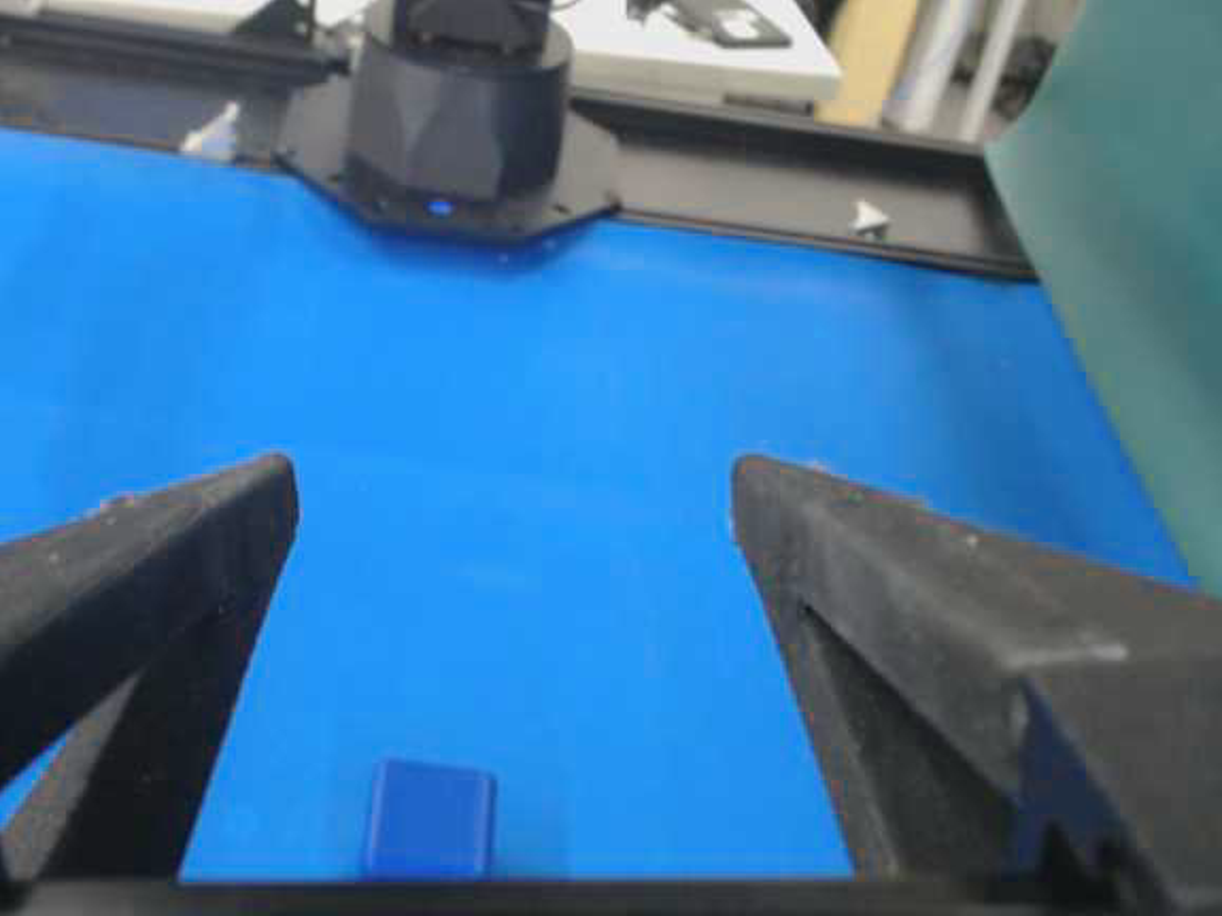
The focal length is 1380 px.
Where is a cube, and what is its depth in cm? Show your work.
Pixel: (432, 817)
Opposite edges: (368, 817), (493, 827)
Apparent size = √((493 − 368)² + (827 − 817)²) = 125 px
Physical size ≈ 3.8 cm
Depth = focal length × physical size / apparent size = 1380 × 3.8 / 125 = 42.0 cm
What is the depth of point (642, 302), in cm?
73.2
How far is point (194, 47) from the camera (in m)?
0.859
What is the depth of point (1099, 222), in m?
0.762
